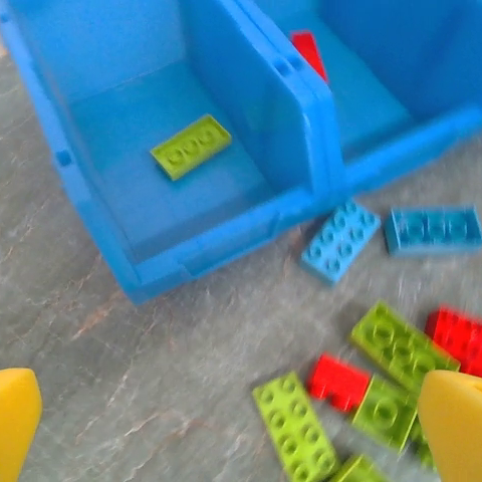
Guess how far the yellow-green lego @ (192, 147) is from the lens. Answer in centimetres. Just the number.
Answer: 34.2
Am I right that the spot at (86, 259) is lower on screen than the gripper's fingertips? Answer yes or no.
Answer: no
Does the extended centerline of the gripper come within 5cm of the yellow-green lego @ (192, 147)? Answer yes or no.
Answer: yes
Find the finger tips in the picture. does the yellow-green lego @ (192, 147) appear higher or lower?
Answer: higher
